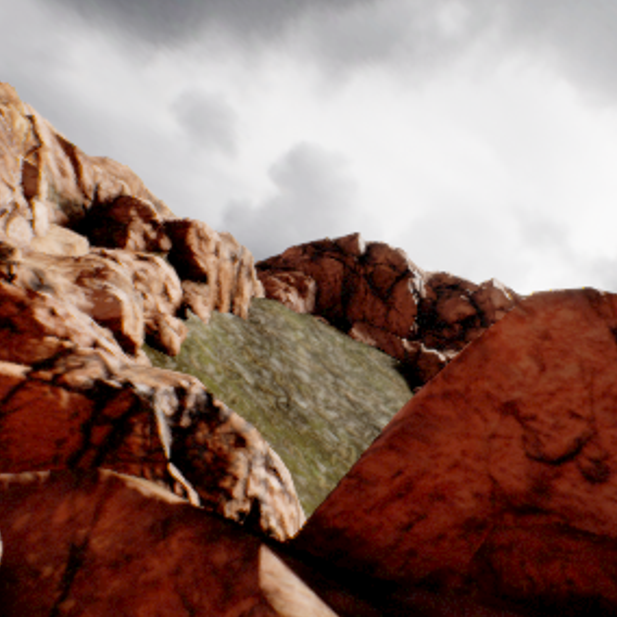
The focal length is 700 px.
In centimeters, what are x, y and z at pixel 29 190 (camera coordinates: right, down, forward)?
(-1446, -634, 3956)

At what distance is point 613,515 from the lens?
1765 cm

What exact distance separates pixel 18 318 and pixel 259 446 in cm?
749

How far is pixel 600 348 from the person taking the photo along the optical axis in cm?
2032

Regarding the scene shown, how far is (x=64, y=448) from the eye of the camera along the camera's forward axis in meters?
18.0

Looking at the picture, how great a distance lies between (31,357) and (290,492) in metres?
8.15

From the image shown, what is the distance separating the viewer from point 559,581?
650 inches

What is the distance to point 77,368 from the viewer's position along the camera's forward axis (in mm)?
19674

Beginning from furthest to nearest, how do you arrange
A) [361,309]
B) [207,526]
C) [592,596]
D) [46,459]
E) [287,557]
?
[361,309] → [46,459] → [592,596] → [207,526] → [287,557]

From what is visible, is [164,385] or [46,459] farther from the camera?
[164,385]

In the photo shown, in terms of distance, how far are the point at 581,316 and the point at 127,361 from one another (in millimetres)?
14070

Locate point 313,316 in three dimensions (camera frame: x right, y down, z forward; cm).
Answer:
(95, 73, 6634)

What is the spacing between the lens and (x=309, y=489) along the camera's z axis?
36.6m

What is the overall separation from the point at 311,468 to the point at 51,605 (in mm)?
26358

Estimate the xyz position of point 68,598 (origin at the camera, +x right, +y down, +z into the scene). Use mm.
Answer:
(-4268, 5329, 13820)

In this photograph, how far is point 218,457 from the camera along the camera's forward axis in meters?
20.0

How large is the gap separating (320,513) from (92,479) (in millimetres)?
6001

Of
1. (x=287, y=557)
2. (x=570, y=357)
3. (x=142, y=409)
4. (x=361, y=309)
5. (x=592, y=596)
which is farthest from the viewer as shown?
(x=361, y=309)

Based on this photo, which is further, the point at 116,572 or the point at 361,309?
the point at 361,309

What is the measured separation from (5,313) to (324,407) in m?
30.0

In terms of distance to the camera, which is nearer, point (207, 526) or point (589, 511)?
point (207, 526)

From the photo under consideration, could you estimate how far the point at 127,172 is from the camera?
53747mm

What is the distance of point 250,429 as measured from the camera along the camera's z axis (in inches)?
831
